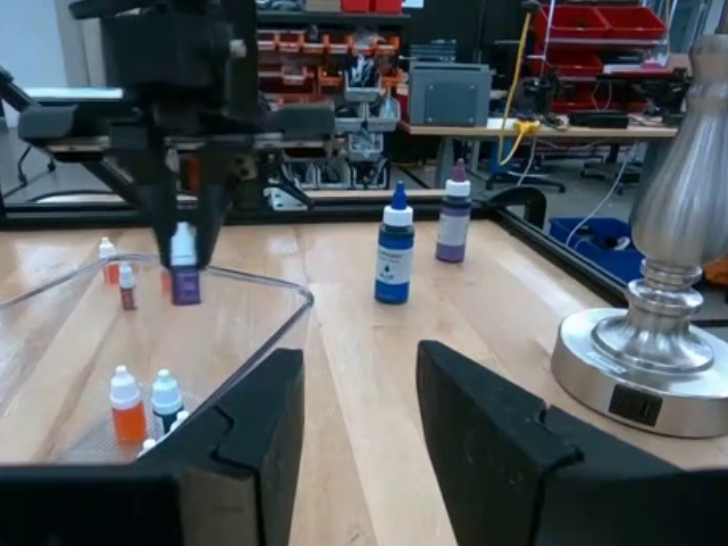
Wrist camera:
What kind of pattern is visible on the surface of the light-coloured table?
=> Wood grain
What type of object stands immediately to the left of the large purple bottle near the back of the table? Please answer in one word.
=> Bottle
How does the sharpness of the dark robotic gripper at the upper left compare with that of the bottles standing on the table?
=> It is blurrier
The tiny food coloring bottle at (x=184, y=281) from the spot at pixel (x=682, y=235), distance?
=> 312 millimeters
